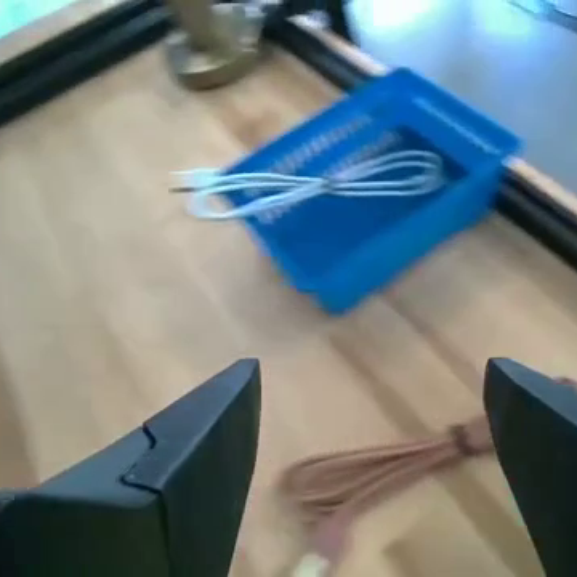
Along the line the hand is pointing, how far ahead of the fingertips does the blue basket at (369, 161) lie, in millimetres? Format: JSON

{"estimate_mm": 281}

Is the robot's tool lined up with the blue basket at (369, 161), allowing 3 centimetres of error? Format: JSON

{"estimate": true}

